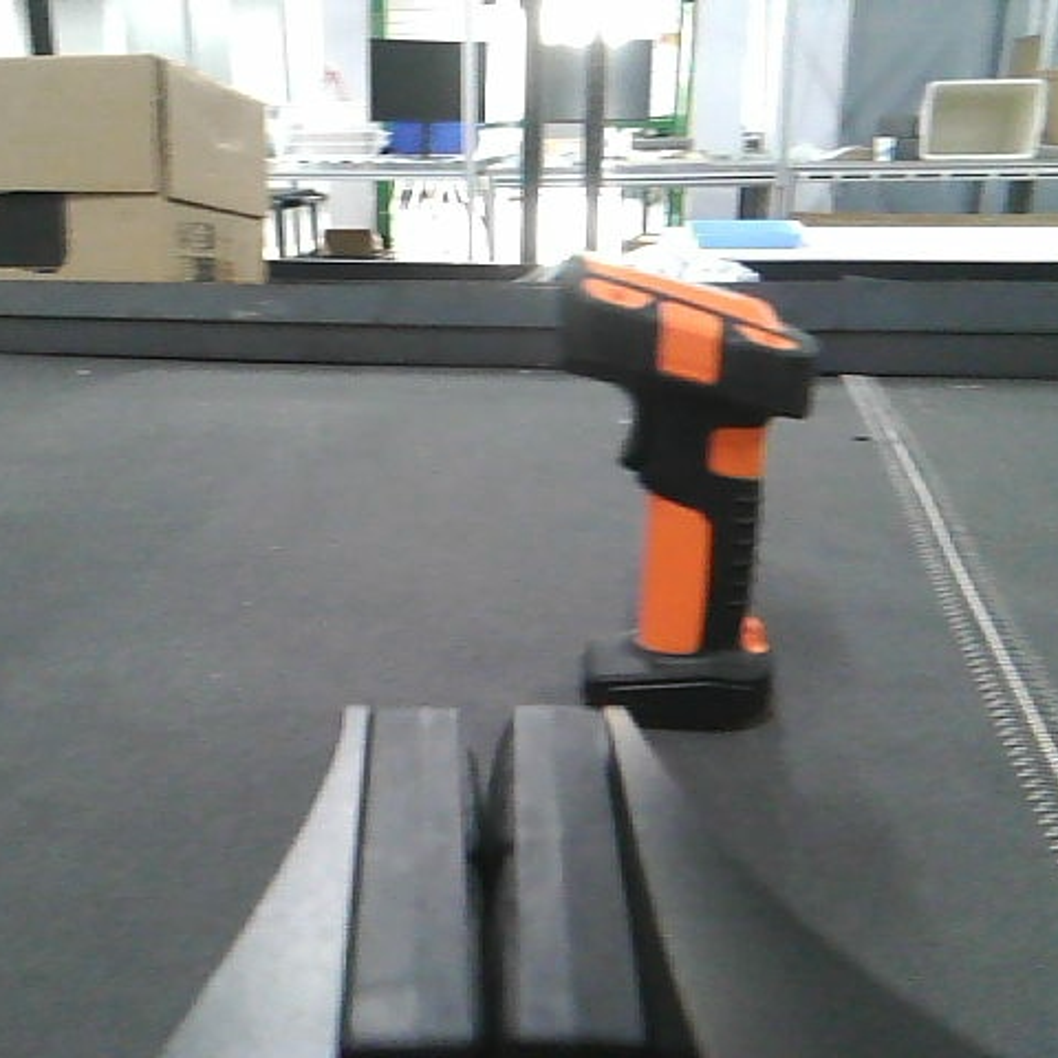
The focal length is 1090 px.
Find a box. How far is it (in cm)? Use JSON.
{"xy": [71, 166], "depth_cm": 110.8}
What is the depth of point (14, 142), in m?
1.111
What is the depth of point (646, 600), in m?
0.447
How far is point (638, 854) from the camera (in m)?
0.093
